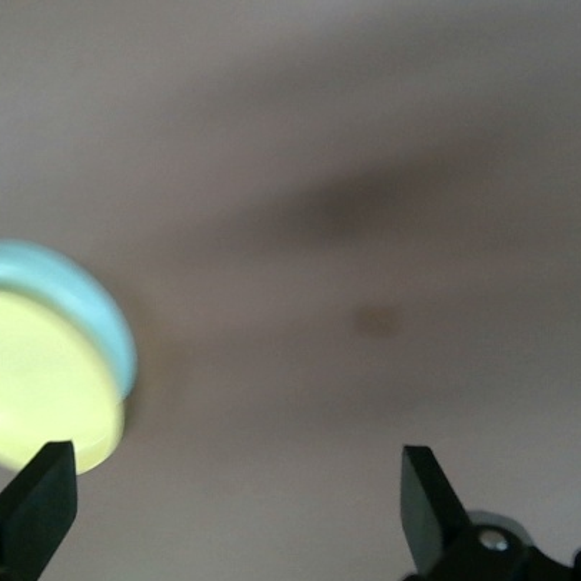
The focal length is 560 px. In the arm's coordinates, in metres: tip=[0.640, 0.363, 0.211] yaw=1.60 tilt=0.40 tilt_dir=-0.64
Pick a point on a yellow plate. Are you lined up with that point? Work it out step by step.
Yellow plate: at (13, 379)
Where the gripper would land: (344, 213)
Offset right in the image ≈ -0.264 m
Offset up in the image ≈ -0.159 m
Image right, in the arm's axes = (cos(yaw), sin(yaw)) = (cos(1.60), sin(1.60)) = (-0.029, 1.000)
Image up, in the arm's axes = (-sin(yaw), cos(yaw)) = (-1.000, -0.029)
Move = offset right * image right + offset up * image up = -0.264 * (-0.029, 1.000) + (-0.159) * (-1.000, -0.029) = (0.167, -0.259) m
Target = tip + move = (0.640, 0.363) + (0.167, -0.259) = (0.807, 0.104) m
Distance to move = sqrt(0.167^2 + (-0.259)^2) = 0.308 m
Lined up (within 0.02 m)? 0.308 >= 0.02, so no
